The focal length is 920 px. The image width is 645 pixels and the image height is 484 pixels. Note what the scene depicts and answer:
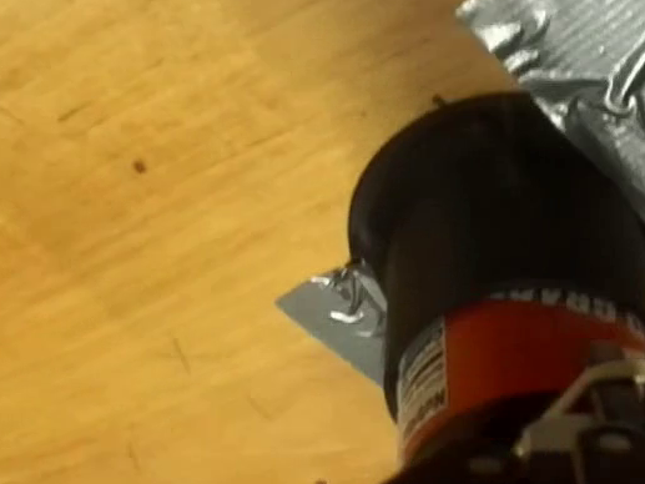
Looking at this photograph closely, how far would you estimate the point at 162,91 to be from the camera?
0.270 metres

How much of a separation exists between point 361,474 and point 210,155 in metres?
0.168

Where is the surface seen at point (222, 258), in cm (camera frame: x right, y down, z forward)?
(-3.2, 0.6, 31.0)

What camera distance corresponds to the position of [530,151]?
0.831 feet

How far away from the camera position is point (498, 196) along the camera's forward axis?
0.790 ft

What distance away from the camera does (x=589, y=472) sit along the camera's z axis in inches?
4.53

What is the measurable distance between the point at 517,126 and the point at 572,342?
77mm

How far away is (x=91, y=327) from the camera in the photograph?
0.336 meters

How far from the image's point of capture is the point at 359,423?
14.26 inches

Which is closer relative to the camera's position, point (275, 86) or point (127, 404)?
point (275, 86)

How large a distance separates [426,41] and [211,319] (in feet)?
0.433

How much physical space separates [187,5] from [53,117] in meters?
0.056

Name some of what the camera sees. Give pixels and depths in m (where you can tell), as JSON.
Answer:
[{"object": "rubber band", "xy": [629, 369]}, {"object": "pale panel", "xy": [424, 386], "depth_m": 0.214}]

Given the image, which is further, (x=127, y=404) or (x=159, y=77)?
(x=127, y=404)

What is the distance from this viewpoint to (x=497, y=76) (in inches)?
10.08

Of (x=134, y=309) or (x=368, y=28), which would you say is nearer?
(x=368, y=28)

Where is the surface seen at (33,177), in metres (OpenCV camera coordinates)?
(-0.085, -0.019, 0.295)

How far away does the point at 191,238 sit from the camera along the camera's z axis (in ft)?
1.001
